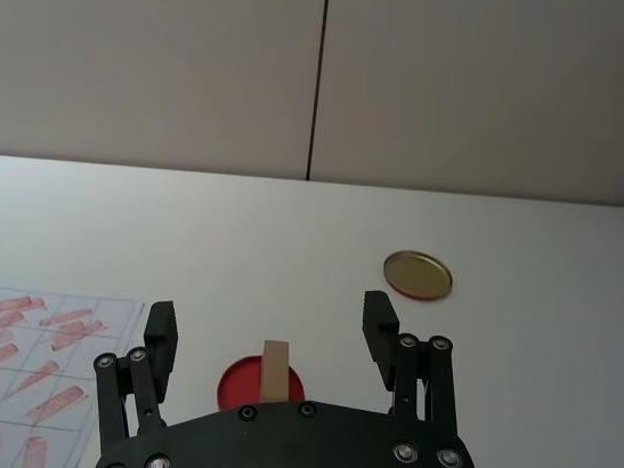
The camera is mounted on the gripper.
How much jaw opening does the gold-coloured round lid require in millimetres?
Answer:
62
